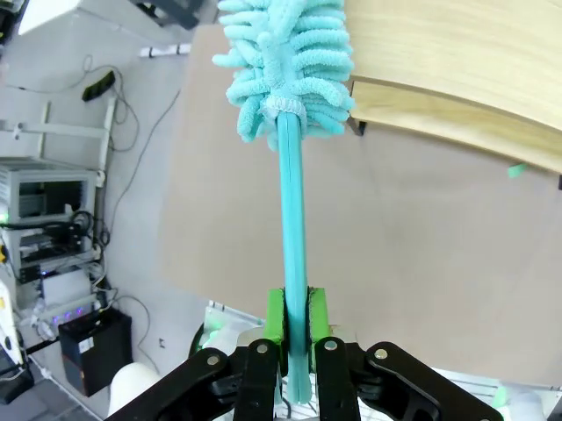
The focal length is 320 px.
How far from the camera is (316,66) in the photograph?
133mm

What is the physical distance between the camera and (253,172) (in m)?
0.61

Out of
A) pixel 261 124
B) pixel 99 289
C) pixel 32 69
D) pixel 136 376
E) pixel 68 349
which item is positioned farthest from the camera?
pixel 32 69

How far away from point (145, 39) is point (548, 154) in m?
1.92

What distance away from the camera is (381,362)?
9.5 centimetres

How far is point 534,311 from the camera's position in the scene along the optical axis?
1.513ft

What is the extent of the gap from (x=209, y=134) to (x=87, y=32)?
235.3 cm

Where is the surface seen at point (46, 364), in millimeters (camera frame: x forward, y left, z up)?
(2556, 2688, -1656)

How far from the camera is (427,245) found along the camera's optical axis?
0.52 m

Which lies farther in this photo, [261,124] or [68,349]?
[68,349]

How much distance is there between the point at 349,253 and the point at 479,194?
0.850ft

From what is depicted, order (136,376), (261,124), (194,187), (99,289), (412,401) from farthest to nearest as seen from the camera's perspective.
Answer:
(99,289) > (194,187) > (136,376) > (261,124) > (412,401)

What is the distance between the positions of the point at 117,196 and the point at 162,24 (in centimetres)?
114.7

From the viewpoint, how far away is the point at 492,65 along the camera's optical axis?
177 mm

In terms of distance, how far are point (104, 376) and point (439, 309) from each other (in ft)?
7.01

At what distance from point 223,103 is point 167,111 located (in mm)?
1282

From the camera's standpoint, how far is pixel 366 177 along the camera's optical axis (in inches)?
21.44

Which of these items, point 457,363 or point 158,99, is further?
point 158,99

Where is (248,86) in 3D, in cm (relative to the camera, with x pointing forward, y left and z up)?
(13.4, 1.7, 5.8)

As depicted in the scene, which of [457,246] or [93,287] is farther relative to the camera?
[93,287]

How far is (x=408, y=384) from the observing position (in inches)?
3.36

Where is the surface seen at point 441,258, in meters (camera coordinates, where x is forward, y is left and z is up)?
(0.516, -0.274, -0.074)

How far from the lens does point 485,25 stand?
17.3 centimetres
